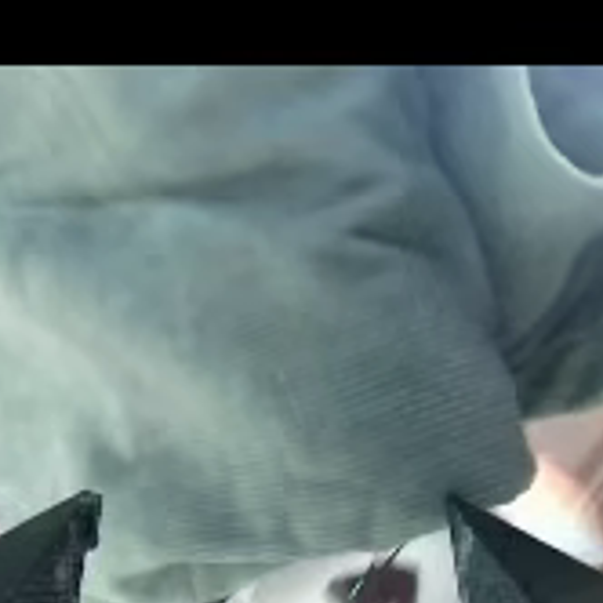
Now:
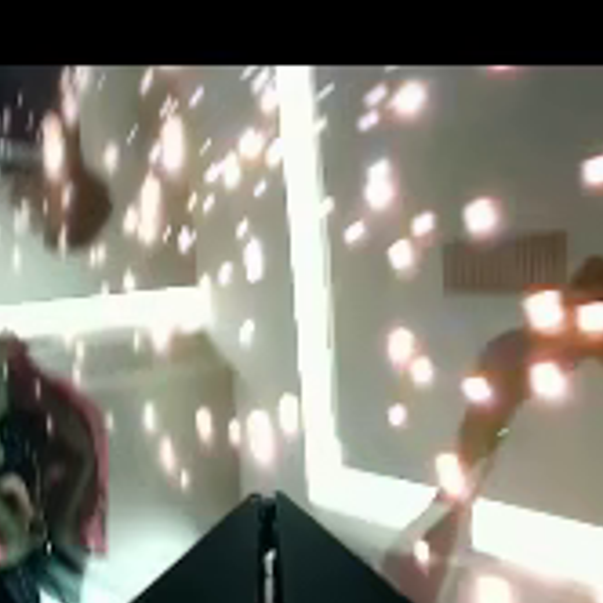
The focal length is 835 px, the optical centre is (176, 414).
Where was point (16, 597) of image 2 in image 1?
out of view
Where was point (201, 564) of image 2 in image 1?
on the gripper
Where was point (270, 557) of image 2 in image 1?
on the gripper
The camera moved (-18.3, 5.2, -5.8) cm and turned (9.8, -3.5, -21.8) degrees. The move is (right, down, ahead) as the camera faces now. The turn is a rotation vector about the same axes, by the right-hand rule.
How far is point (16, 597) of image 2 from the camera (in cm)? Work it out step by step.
In image 1: out of view, so can't triangulate
Estimated depth ≈ 113.7 cm
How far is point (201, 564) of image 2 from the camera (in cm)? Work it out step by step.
In image 1: it moves with the camera, so can't triangulate
Estimated depth ≈ 13.1 cm
